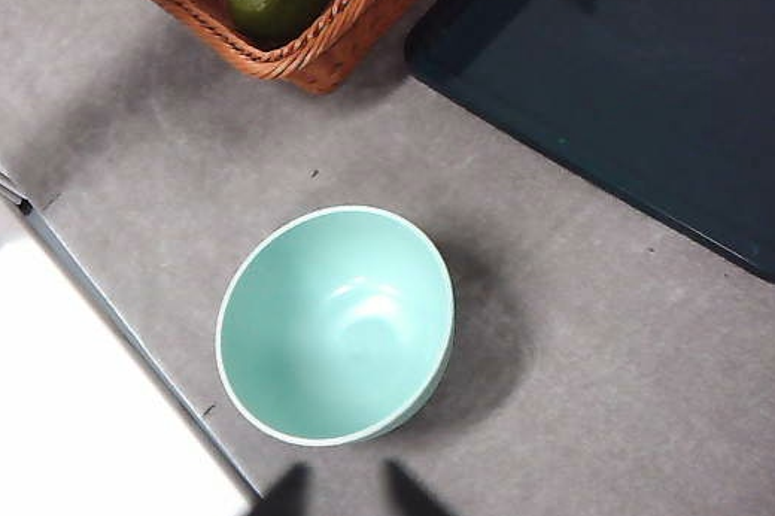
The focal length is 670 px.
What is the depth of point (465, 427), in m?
0.329
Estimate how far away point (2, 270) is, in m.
0.482
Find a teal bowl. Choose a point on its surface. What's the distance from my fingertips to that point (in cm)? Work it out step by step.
Where the fingertips would meet: pixel (348, 483), depth: about 12.3 cm
Teal bowl: pixel (336, 330), depth: about 36.5 cm
Forward = object depth - fingertip depth = 36.5 - 12.3 = 24.2 cm
Right of the fingertips: about -0.5 cm
Down from the fingertips: about -2.5 cm
Total distance = sqrt(forward^2 + right^2 + down^2) = sqrt(24.2^2 + (-0.5)^2 + (-2.5)^2) = 24.3 cm
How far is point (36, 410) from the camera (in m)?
0.426
